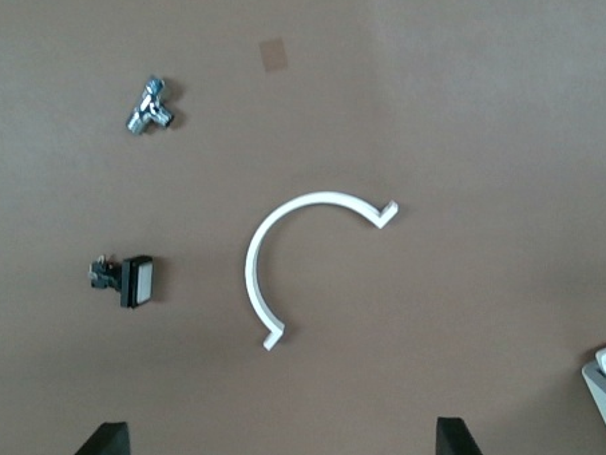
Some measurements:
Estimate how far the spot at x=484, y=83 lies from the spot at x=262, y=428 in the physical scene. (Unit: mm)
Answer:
431 mm.
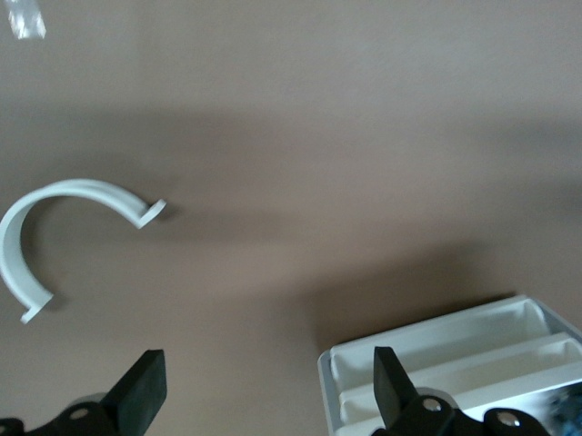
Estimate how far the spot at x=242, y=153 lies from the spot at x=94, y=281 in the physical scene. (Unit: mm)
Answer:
219 mm.
